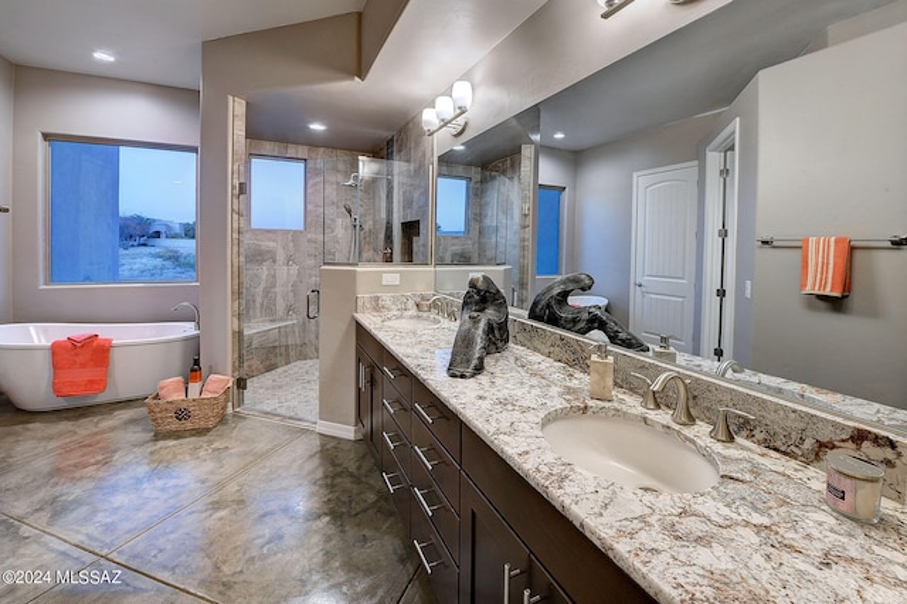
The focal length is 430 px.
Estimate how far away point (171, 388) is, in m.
3.027
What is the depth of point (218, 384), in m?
3.132
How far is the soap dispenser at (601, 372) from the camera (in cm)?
122.3
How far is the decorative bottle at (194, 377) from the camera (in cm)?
312.5
